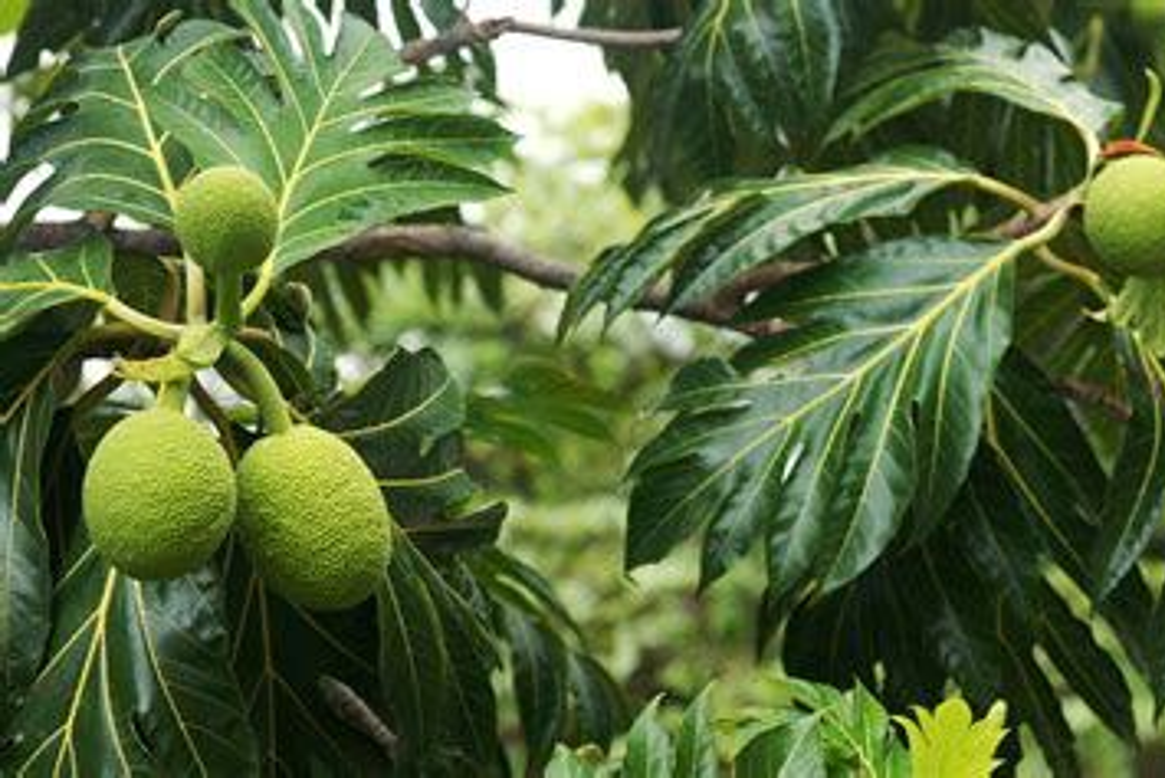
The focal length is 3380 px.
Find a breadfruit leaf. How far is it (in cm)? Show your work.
Position in the image: (756, 228)
Opposite edges: (569, 300), (953, 159)
Size in the image = √((953 - 569)² + (300 - 159)²) = 409 px
True size ≈ 39.0 cm
Distance from the camera = focal length · true size / size in the image = 3380 · 39.0 / 409 = 322.3 cm
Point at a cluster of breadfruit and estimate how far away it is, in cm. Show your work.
Position in the image: (270, 480)
Opposite edges: (185, 185), (274, 589)
Size in the image = √((274 - 185)² + (589 - 185)²) = 414 px
True size ≈ 30.7 cm
Distance from the camera = focal length · true size / size in the image = 3380 · 30.7 / 414 = 250.6 cm
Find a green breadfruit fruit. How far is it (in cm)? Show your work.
Position in the image: (313, 520)
Opposite edges: (274, 438), (352, 602)
Size in the image = √((352 - 274)² + (602 - 438)²) = 182 px
True size ≈ 13.6 cm
Distance from the camera = focal length · true size / size in the image = 3380 · 13.6 / 182 = 252.6 cm
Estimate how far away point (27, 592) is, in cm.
269.4
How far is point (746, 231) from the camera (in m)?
3.20
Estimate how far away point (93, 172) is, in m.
2.81
